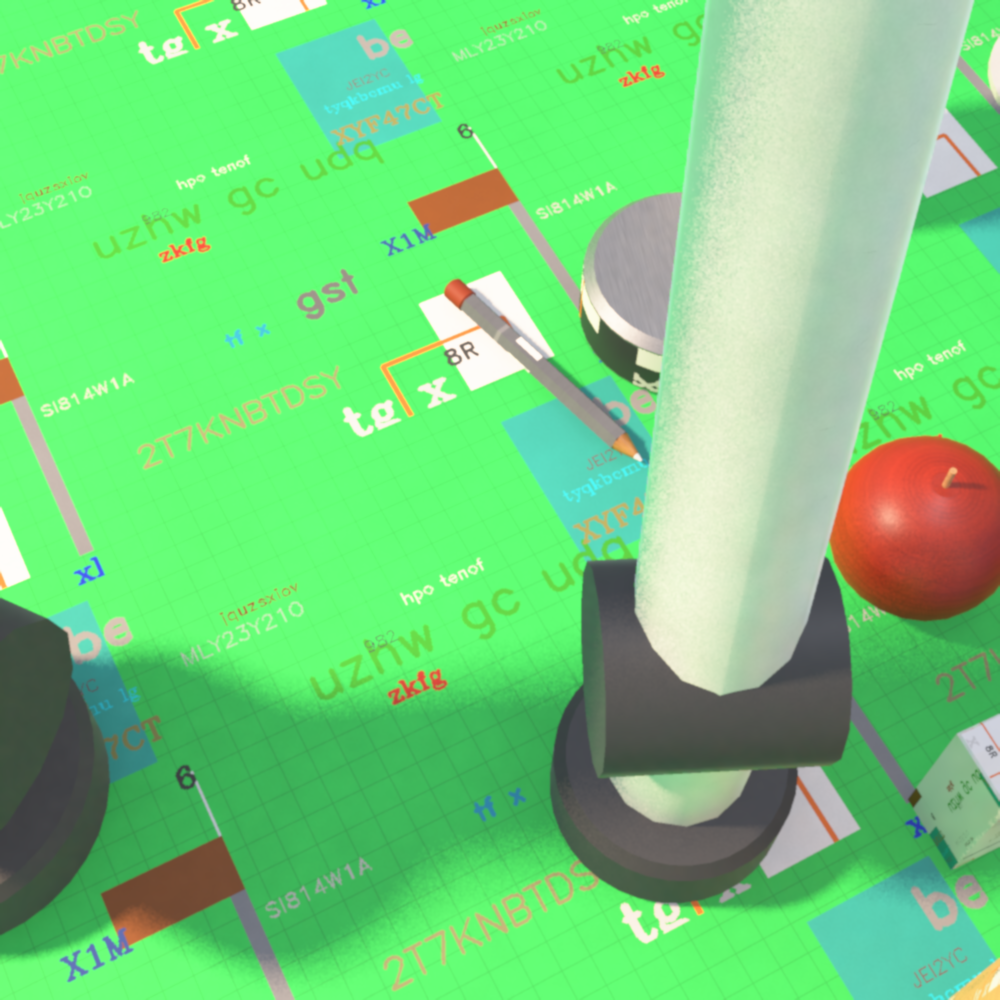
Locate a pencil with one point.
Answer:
(540, 368)

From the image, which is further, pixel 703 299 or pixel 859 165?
pixel 703 299

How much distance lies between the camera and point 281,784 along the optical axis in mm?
566

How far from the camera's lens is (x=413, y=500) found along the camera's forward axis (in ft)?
2.048

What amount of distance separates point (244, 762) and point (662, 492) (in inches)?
9.44

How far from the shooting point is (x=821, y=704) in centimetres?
44.1

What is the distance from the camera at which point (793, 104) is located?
0.954 ft

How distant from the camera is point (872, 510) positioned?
0.564 meters

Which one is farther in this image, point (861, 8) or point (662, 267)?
point (662, 267)

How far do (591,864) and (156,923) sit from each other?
150 mm

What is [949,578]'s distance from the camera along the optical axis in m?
0.557

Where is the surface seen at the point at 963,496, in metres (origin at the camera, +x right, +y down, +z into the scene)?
(0.163, -0.001, 0.557)

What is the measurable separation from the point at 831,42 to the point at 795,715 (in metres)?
0.216

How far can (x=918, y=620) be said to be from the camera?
22.89 inches

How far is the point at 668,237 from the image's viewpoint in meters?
0.647

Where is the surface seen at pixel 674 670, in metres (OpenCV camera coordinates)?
(0.048, 0.047, 0.437)

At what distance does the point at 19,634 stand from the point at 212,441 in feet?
0.633

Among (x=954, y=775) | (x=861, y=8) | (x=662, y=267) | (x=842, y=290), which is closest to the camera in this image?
(x=861, y=8)
